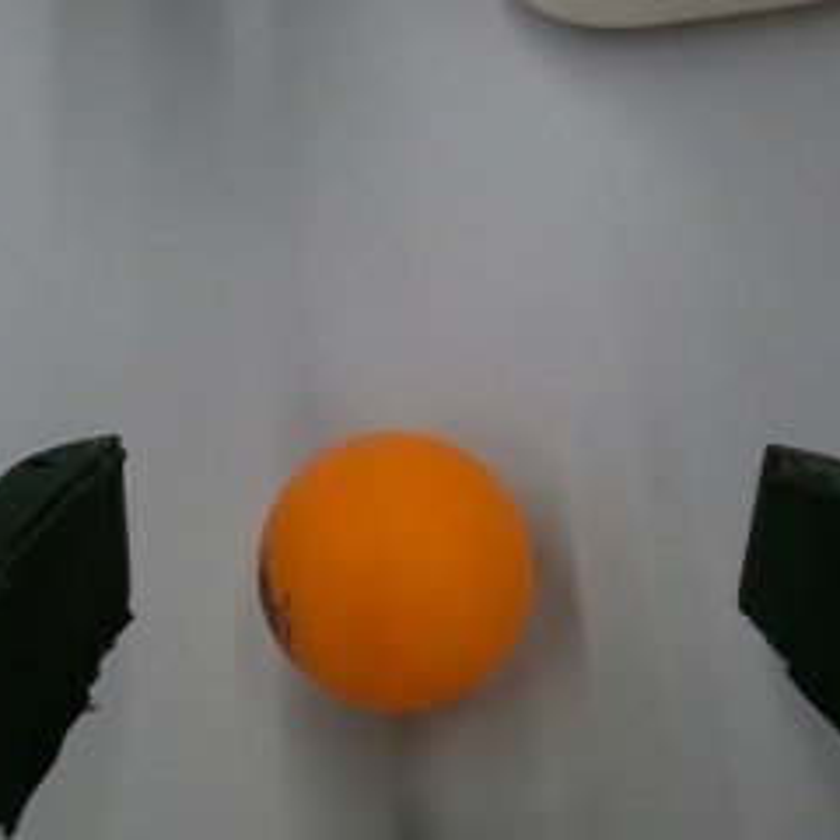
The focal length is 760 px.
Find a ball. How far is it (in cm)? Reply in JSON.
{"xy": [393, 572], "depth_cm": 10.0}
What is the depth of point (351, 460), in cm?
10.7
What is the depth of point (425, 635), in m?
0.10
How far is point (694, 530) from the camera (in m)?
0.13
